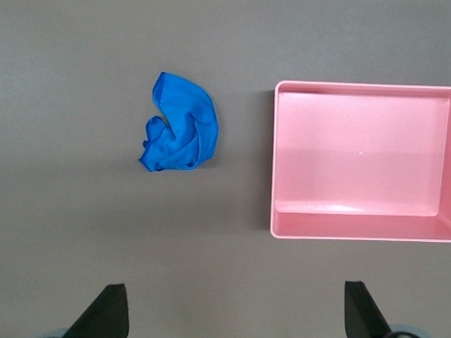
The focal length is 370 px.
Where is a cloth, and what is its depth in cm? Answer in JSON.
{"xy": [179, 134], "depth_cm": 60.5}
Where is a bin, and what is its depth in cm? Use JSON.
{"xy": [372, 159], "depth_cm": 65.3}
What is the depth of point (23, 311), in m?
0.701
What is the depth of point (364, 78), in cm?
63.4
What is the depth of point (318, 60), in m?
0.630
